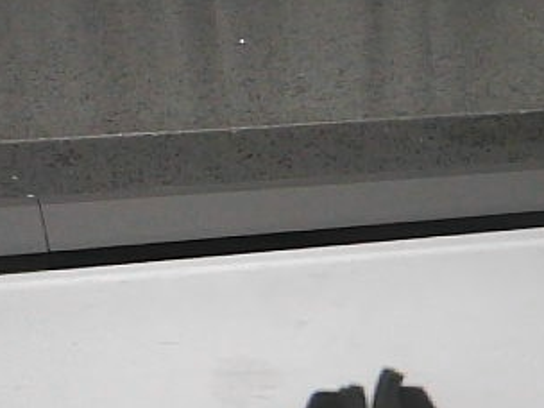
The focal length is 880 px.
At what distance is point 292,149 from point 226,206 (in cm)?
6.3

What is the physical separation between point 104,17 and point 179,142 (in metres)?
0.233

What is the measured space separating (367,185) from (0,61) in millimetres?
282

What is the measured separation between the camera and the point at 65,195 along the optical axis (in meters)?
0.573

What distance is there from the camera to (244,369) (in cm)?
50.3

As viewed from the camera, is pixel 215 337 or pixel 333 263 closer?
pixel 215 337

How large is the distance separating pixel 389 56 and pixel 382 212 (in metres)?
0.126

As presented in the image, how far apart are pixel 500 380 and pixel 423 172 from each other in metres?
0.163

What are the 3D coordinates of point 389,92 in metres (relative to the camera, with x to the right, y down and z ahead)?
(0.080, -0.077, 0.598)

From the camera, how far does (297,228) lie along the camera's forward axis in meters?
0.606

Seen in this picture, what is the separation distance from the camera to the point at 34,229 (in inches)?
23.23

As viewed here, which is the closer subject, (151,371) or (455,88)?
(151,371)

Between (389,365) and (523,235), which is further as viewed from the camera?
(523,235)

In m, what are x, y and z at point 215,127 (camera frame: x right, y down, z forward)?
(-0.035, -0.047, 0.559)

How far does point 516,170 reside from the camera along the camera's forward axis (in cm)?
59.7

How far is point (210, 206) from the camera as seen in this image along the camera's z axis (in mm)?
590

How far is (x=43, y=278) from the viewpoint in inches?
23.33

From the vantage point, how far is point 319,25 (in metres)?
0.716

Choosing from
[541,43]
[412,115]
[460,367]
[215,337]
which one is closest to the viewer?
[460,367]

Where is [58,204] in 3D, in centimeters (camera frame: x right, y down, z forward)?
(-13.5, 0.1, 58.0)

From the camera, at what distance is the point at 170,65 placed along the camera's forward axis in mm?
652

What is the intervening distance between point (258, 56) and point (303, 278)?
0.598 ft

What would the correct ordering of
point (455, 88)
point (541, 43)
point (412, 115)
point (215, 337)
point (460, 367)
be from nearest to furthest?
1. point (460, 367)
2. point (215, 337)
3. point (412, 115)
4. point (455, 88)
5. point (541, 43)
